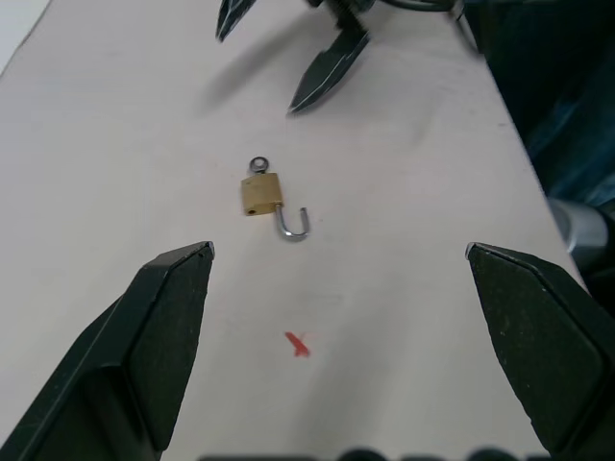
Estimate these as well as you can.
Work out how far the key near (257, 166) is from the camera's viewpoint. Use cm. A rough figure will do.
24
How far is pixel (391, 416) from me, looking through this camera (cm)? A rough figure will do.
17
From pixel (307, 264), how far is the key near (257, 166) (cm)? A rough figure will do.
8
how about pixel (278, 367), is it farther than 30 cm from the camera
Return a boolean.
False
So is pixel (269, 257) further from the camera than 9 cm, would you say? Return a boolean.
True
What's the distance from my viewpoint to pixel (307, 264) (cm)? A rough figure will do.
21
